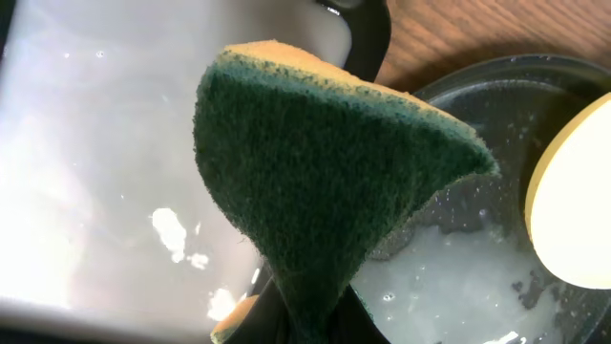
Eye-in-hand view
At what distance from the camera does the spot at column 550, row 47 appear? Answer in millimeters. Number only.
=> 234
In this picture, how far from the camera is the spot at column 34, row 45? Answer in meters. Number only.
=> 0.161
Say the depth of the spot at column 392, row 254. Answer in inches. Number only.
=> 9.6
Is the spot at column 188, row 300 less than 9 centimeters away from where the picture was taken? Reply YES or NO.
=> NO
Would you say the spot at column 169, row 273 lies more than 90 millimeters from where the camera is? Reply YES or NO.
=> YES
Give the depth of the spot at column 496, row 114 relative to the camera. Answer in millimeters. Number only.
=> 231
